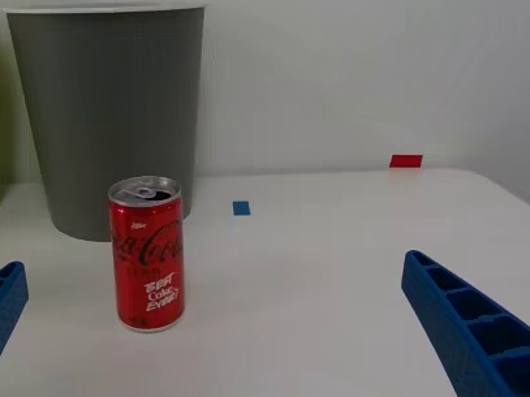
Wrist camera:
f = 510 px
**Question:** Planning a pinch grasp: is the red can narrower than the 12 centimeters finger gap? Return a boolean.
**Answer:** True

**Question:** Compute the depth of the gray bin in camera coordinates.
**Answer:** 47.3 centimeters

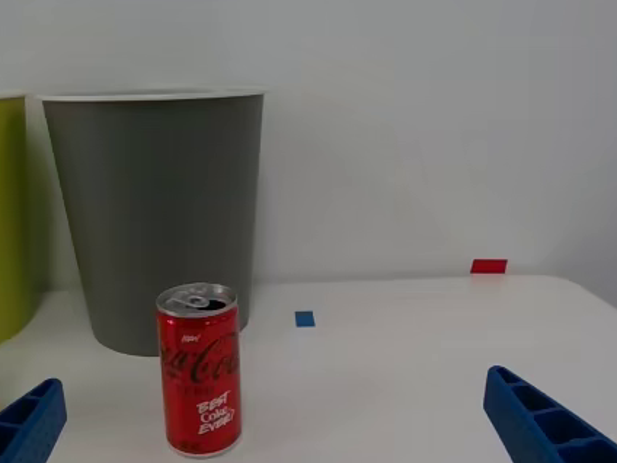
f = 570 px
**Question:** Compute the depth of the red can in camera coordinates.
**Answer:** 35.9 centimeters

